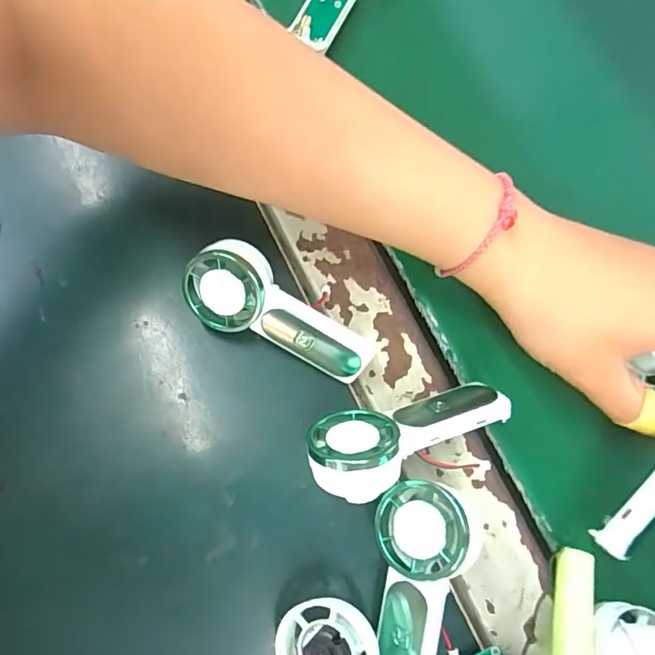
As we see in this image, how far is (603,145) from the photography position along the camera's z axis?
556mm

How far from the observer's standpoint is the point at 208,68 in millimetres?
175

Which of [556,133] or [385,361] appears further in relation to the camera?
[556,133]

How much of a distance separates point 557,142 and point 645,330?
0.40m

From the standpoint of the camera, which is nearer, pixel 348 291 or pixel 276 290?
pixel 276 290

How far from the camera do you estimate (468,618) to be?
220mm

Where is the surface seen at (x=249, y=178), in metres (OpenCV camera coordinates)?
(-0.033, -0.060, 0.208)

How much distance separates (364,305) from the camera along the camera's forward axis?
0.26m

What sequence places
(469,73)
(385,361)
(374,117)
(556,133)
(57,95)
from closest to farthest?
(57,95)
(374,117)
(385,361)
(469,73)
(556,133)

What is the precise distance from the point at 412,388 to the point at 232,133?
140 mm

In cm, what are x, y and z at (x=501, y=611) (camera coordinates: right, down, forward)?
(7.6, 12.7, 22.2)

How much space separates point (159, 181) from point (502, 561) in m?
0.25

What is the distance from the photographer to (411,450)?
0.701 feet

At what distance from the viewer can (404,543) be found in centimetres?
20.5

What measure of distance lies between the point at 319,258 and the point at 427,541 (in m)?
0.14

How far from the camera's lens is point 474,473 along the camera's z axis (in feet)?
0.78

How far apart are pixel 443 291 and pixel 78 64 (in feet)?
0.63

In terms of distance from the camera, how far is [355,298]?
0.26m

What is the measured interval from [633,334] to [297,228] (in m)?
0.16

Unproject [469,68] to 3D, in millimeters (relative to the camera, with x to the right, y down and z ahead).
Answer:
(124, -232, 500)

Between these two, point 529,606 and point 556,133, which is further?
point 556,133

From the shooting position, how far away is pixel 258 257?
0.757 feet

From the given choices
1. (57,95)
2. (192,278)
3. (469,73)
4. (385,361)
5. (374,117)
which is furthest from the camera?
(469,73)
